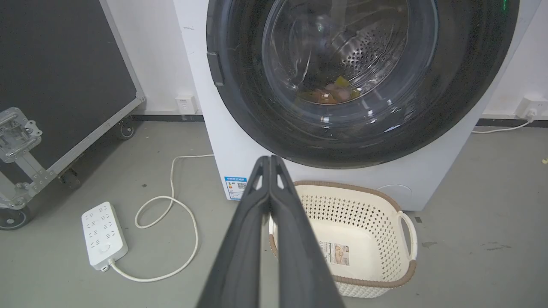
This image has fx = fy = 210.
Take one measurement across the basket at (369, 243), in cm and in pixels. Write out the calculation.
True size ≈ 25.4 cm
Edges: (345, 185), (388, 289)
Apparent size = √((388 - 345)² + (289 - 185)²) = 113 px
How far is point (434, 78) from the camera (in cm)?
36.0
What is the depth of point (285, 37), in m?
0.403
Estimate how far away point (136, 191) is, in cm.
80.7
